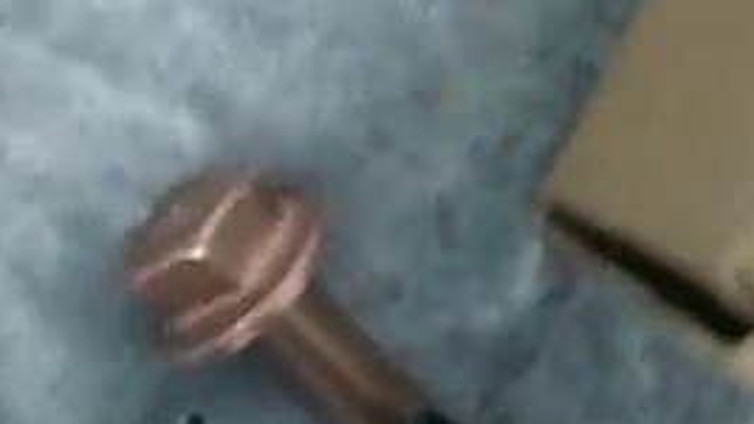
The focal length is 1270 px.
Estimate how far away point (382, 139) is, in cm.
13.2
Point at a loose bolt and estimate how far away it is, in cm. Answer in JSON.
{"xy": [232, 269], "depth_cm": 12.2}
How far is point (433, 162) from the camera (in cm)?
13.3
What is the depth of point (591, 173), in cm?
12.7
